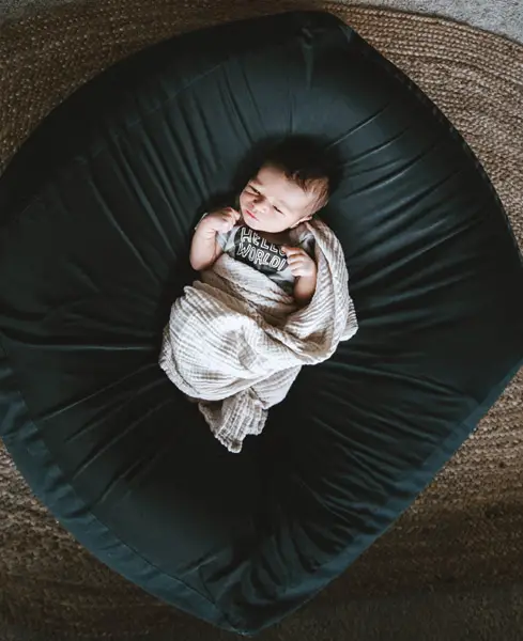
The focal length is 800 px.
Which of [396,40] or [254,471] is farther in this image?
[396,40]

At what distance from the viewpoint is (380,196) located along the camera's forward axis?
50.4 inches

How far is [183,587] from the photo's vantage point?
1.18 meters

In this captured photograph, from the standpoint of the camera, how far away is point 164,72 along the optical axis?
3.69 feet

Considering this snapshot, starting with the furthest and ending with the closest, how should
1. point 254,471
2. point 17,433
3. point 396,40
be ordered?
1. point 396,40
2. point 254,471
3. point 17,433

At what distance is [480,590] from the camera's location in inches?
56.8

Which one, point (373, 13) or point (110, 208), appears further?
point (373, 13)

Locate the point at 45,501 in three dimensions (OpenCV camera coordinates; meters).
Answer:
(-0.30, 0.25, 1.11)

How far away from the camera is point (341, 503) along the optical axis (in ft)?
4.12

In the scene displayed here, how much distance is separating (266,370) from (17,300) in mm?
383

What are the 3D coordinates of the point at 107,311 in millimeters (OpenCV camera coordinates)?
(-228, -13, 1178)

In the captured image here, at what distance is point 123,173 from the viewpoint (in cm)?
116

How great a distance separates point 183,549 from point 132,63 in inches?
27.8

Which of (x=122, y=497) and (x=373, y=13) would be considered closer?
(x=122, y=497)

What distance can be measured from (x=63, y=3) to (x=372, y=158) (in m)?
0.62

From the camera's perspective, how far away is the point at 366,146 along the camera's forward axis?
124cm

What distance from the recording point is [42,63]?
4.48 ft

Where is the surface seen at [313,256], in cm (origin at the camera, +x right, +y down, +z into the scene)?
(8, -10, 126)

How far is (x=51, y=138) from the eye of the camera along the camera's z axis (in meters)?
1.10

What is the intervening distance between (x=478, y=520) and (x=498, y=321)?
1.54ft

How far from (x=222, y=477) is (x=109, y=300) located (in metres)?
0.32

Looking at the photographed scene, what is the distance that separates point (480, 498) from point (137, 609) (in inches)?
26.8

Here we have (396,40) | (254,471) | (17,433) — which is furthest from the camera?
(396,40)
